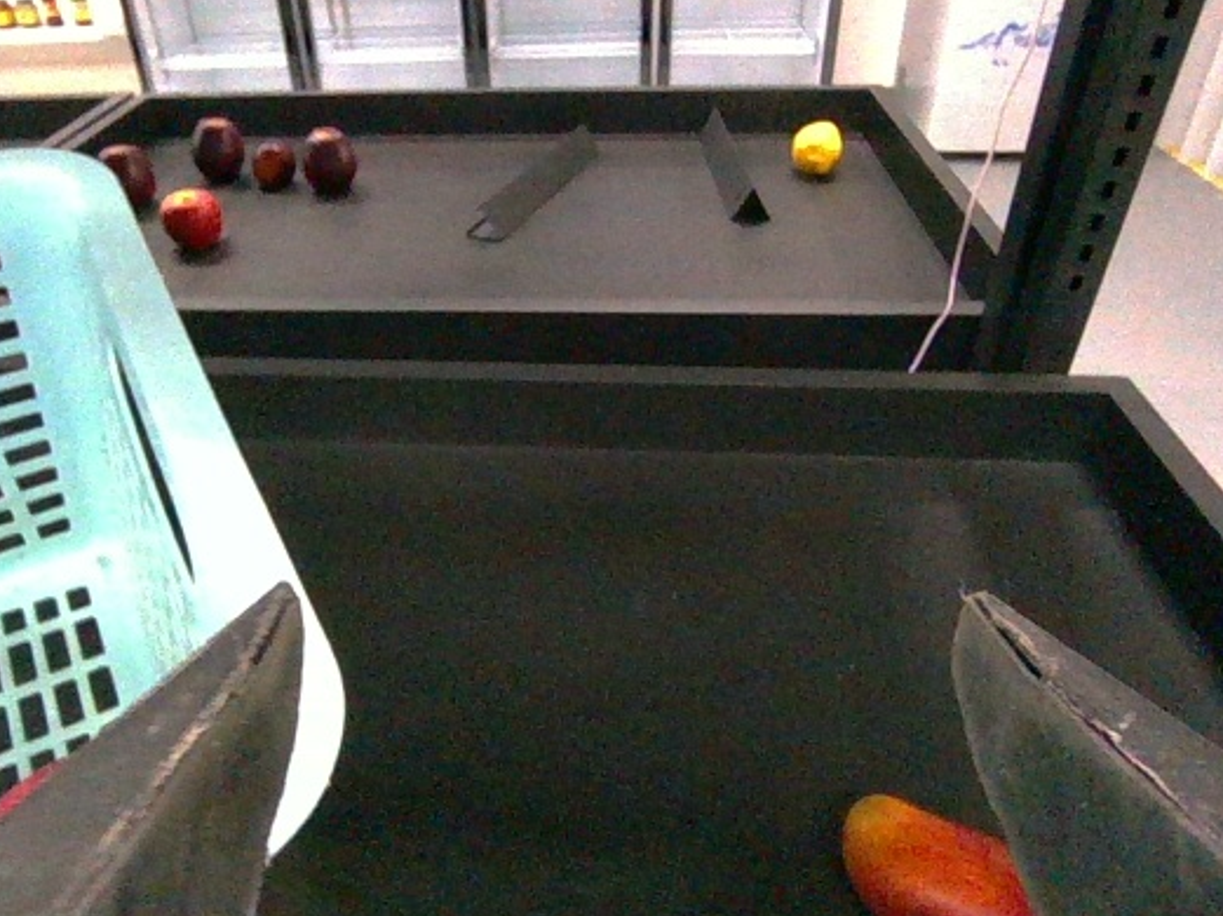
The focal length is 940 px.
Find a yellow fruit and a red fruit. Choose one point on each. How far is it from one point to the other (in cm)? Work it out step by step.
Yellow fruit: at (813, 146), depth ≈ 126.2 cm
Red fruit: at (191, 217), depth ≈ 110.2 cm
Difference across the image ≈ 79.1 cm
Depth difference = 126.2 − 110.2 = 16.0 cm
Straight-line distance = √(difference across the image² + depth difference²) = √(79.1² + 16.0²) = 80.7 cm
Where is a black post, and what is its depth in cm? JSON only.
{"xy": [1113, 73], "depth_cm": 63.3}
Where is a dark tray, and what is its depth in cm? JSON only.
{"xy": [644, 590], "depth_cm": 66.4}
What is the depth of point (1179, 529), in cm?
64.2
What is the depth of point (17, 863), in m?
0.06
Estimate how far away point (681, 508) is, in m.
0.74
